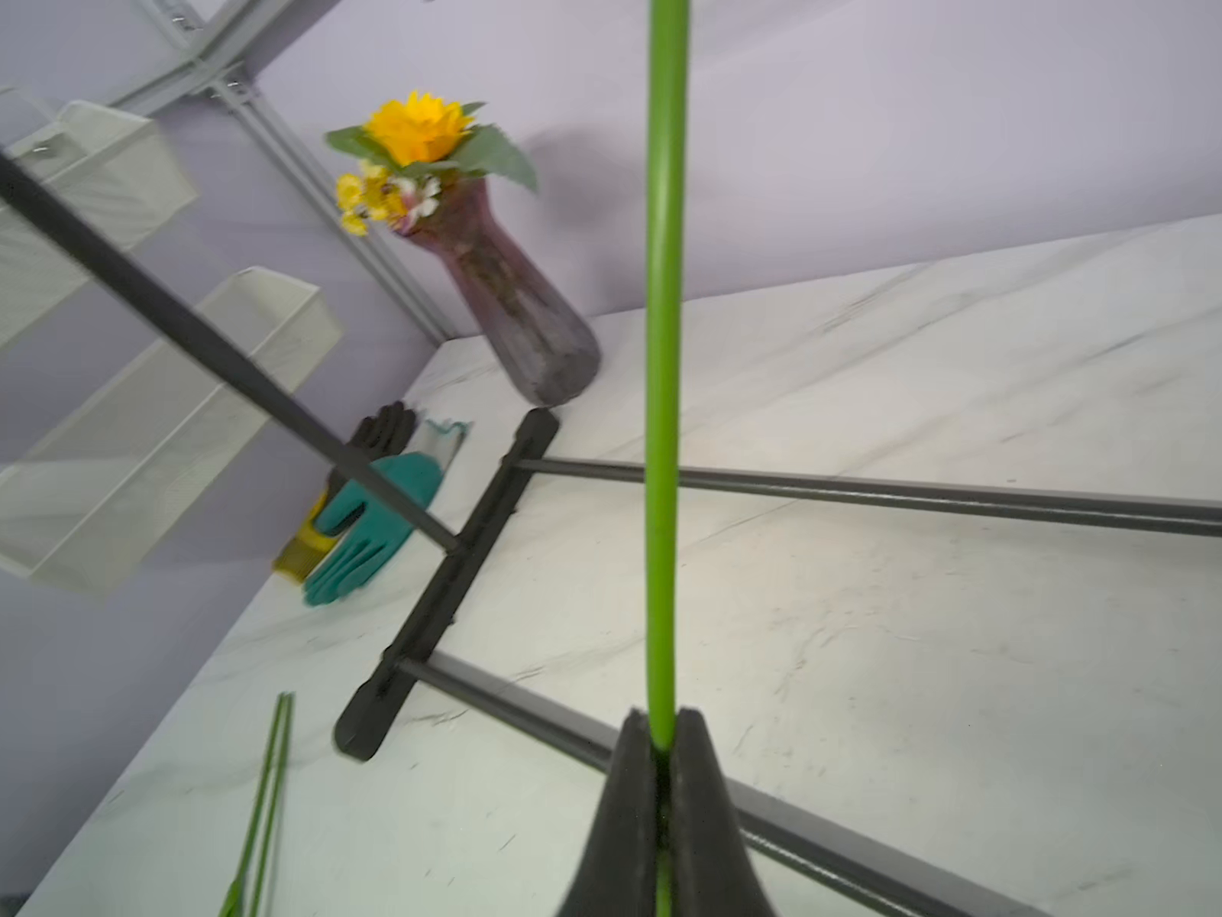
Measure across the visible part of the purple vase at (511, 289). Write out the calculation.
Physical size ≈ 7.5 cm
Opposite edges: (475, 317), (539, 269)
Size in pixels = √((539 − 475)² + (317 − 269)²) = 80 px
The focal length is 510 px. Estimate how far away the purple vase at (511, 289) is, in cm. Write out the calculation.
Distance from the camera = focal length × physical size / size in pixels = 510 × 7.5 / 80 = 47.8 cm
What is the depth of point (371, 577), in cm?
52.4
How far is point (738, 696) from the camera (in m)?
0.300
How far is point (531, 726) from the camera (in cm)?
33.1
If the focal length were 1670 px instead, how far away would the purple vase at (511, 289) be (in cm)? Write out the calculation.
Distance from the camera = focal length × physical size / size in pixels = 1670 × 7.5 / 80 = 156.6 cm
